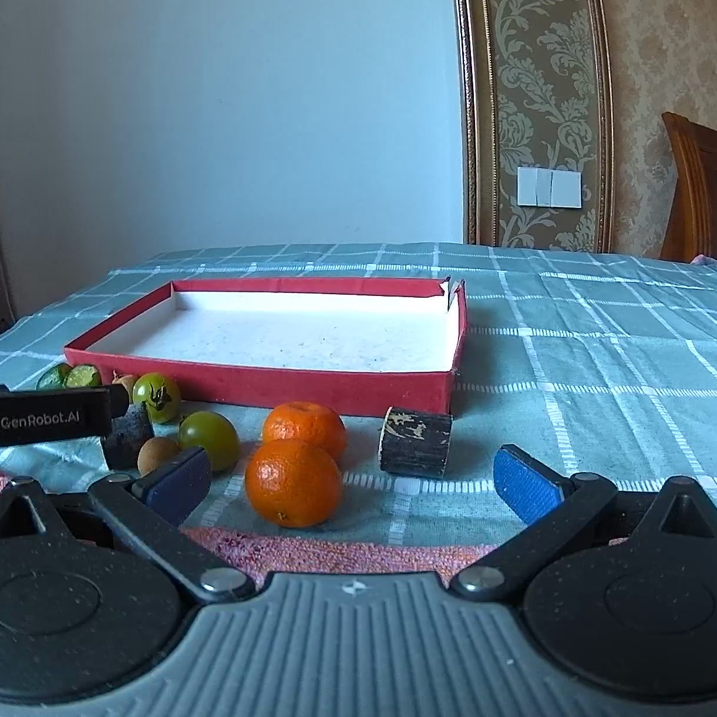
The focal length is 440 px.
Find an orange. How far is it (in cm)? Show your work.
Location: (290, 477)
Edge pixels: (245, 483), (342, 483)
Apparent size = 342 - 245 = 97 px
Real size ≈ 4.3 cm
Depth = focal length · real size / apparent size = 440 · 4.3 / 97 = 19.5 cm
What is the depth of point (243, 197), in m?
0.946
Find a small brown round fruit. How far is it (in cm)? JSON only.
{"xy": [157, 450], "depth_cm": 21.6}
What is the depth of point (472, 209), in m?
0.906
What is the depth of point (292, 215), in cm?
96.7
